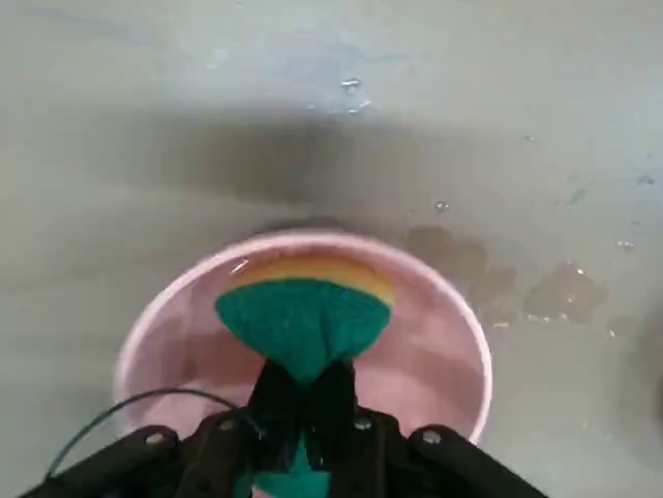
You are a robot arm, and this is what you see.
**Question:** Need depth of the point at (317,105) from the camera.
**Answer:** 16.5 cm.

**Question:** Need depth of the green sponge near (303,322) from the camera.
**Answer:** 13.9 cm.

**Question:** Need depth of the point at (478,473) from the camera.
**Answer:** 8.8 cm.

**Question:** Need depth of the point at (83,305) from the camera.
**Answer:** 18.7 cm.

